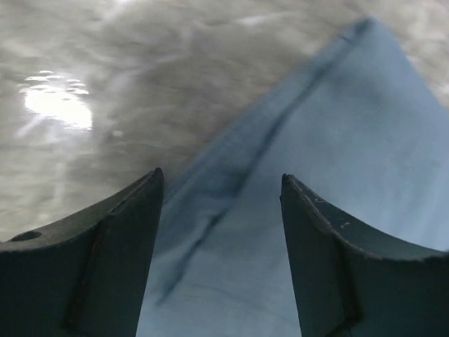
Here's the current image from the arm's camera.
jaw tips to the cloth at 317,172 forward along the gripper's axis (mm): 16
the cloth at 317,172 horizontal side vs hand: right
